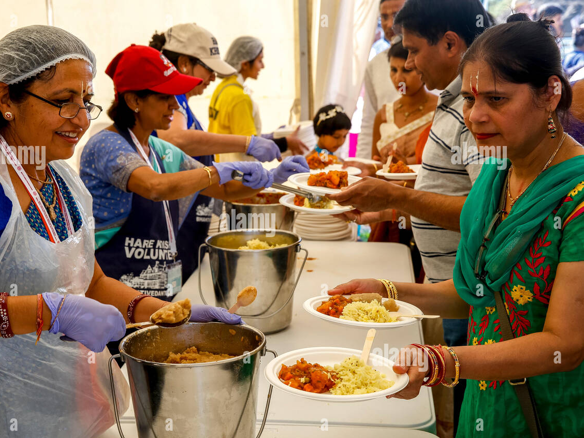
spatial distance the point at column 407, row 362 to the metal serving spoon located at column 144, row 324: 0.46 m
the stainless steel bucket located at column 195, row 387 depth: 1.23 m
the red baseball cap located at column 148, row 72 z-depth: 2.09 m
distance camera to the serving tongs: 2.18 m
